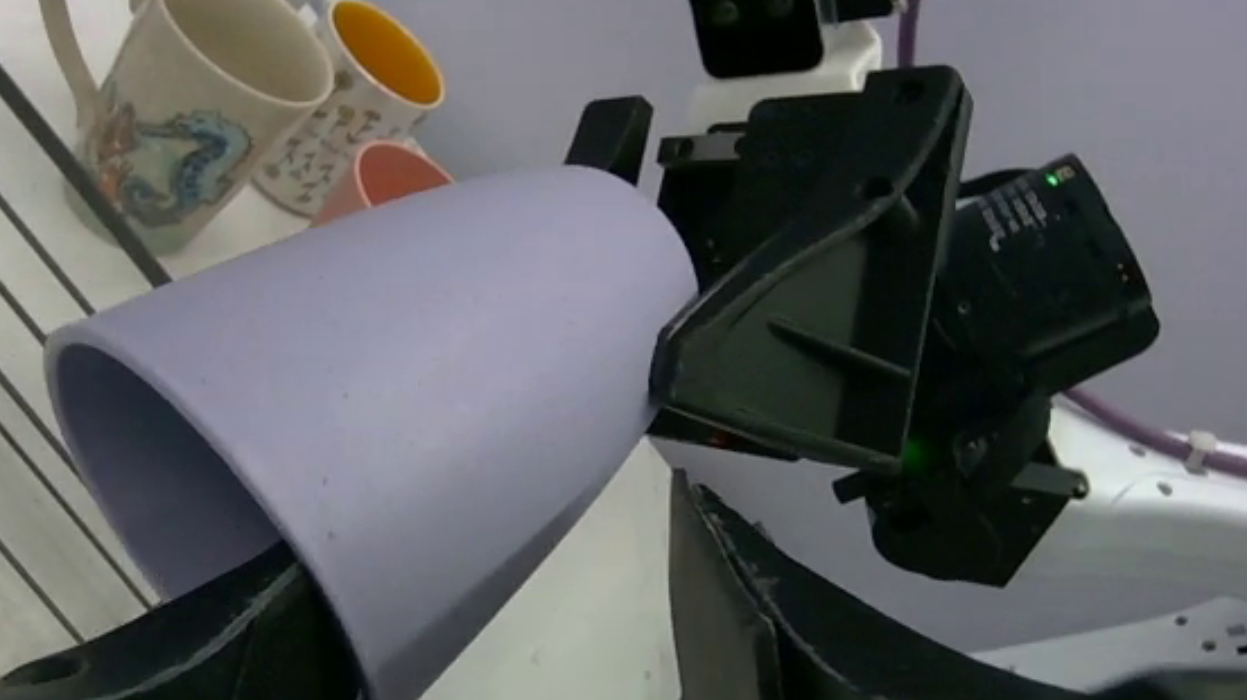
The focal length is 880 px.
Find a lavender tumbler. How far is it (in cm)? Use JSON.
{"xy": [405, 389], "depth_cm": 12.0}
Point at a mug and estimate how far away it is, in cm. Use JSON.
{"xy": [220, 73], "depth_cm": 39.7}
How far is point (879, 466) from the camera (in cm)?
20.4
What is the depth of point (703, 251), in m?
0.264
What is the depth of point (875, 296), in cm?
21.4
